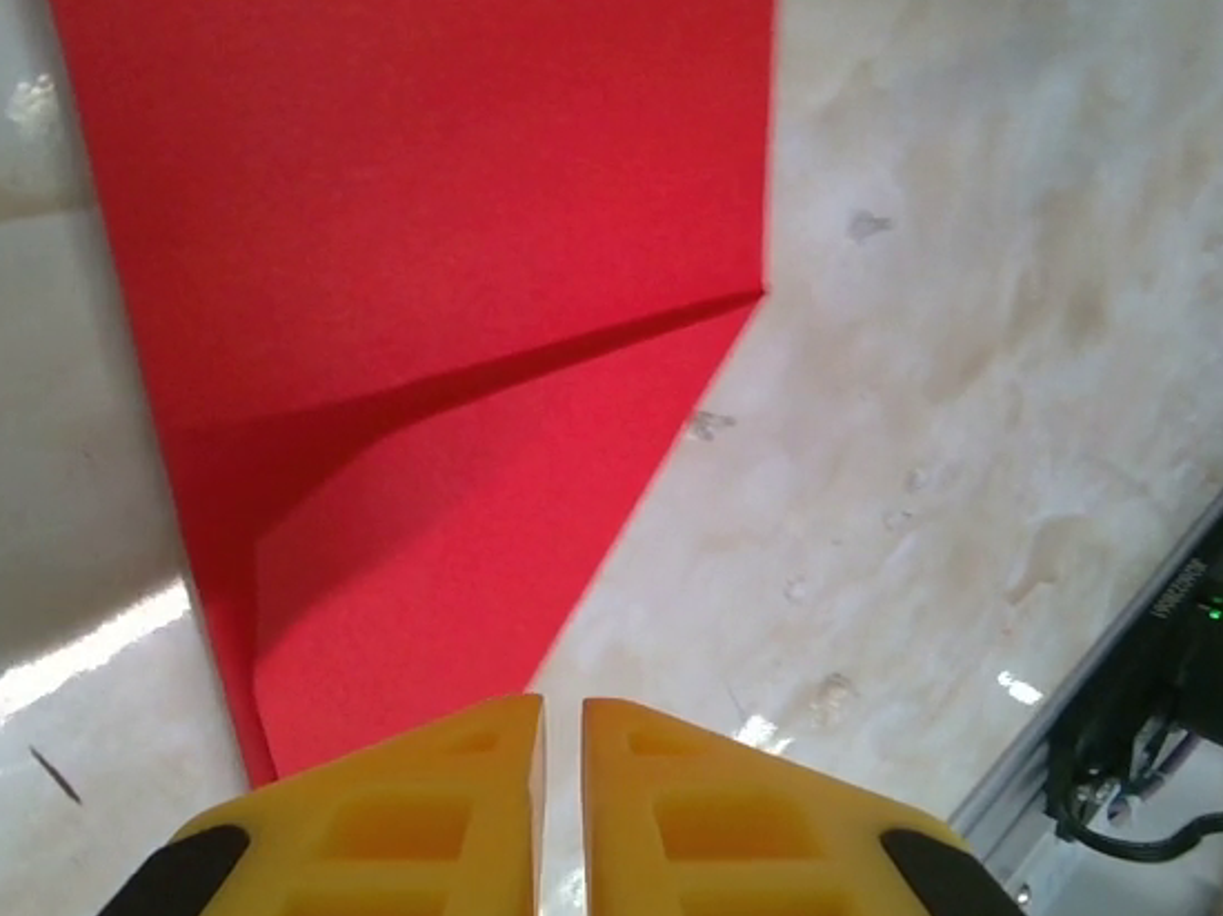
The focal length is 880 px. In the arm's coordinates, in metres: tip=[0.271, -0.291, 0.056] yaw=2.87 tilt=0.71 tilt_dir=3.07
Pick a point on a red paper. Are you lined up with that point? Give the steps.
Red paper: pixel (428, 134)
Going straight down, the gripper lands at: (378, 587)
Gap right in the image: about 0.010 m
Gap up in the image: about 0.061 m
Image right, in the arm's axes = (cos(yaw), sin(yaw)) = (cos(2.87), sin(2.87)) = (-0.963, 0.268)
Image up, in the arm's axes = (-sin(yaw), cos(yaw)) = (-0.268, -0.963)
Move = gap right * image right + gap up * image up = 0.010 * (-0.963, 0.268) + 0.061 * (-0.268, -0.963) = (-0.026, -0.056) m
New position = tip + move = (0.271, -0.291) + (-0.026, -0.056) = (0.245, -0.347) m
Length of the move = sqrt((-0.026)^2 + (-0.056)^2) = 0.062 m
Lined up (within 0.02 m)? 0.062 >= 0.02, so no
